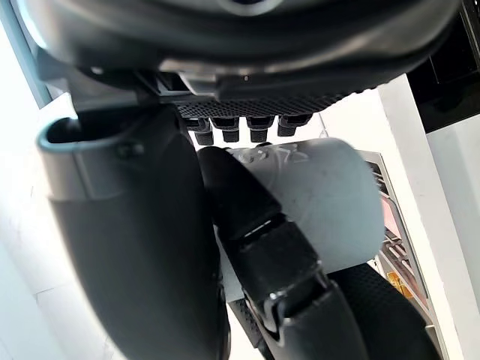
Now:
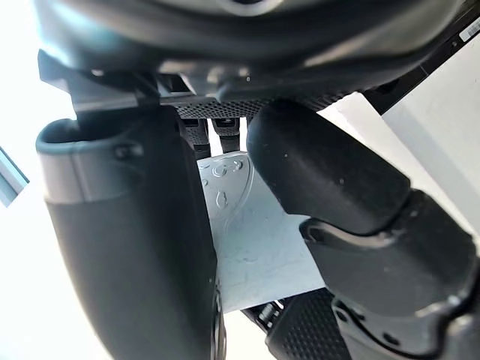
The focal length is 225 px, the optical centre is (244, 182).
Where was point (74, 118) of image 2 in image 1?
on the gripper
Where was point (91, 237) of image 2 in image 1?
moved
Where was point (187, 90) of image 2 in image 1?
on the gripper
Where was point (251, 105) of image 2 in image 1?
on the gripper
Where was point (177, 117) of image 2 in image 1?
on the gripper
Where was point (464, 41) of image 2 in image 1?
out of view
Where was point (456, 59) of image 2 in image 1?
out of view
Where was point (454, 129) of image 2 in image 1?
out of view
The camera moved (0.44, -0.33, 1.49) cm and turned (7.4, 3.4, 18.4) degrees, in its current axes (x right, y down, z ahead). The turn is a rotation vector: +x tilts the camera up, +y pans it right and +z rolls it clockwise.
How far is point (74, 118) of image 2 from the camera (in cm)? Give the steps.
Same point in image 1: it moves with the camera, so can't triangulate
Depth by eye ≈ 4.8 cm
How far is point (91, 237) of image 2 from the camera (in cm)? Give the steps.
Same point in image 1: it moved, so can't triangulate
Depth by eye ≈ 4.5 cm
